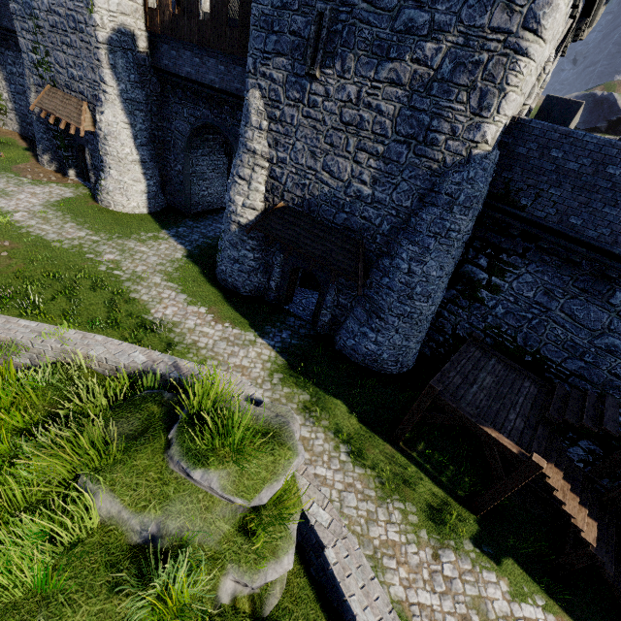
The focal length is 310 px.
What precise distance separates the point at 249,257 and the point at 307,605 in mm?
13860

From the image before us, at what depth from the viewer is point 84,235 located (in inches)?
707

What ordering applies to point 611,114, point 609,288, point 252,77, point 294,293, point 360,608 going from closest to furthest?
point 360,608, point 609,288, point 252,77, point 294,293, point 611,114

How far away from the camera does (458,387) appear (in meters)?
9.70

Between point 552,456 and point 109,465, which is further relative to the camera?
point 552,456

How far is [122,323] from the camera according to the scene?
43.8 ft

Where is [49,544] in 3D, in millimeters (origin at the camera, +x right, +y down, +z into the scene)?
(-3015, 2712, 3594)

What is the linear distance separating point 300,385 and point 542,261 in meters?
9.96

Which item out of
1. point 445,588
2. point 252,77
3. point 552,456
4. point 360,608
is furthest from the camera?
point 252,77

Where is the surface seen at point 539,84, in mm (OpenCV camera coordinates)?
(7641, -7544, 10383)

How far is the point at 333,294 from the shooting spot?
14.4m

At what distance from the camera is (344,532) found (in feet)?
15.1

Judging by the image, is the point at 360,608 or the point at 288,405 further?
the point at 288,405

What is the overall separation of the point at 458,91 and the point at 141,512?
12199 mm

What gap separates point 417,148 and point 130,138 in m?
17.9

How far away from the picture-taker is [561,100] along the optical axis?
12.0 meters

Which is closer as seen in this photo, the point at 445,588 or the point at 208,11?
the point at 445,588

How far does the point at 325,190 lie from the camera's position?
41.6ft

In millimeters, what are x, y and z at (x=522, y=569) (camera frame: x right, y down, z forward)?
(5959, 7268, 8727)

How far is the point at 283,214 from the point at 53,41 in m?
18.6

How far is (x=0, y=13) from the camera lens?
2161 cm

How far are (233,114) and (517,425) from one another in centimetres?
1943

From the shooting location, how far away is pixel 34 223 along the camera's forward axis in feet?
58.3
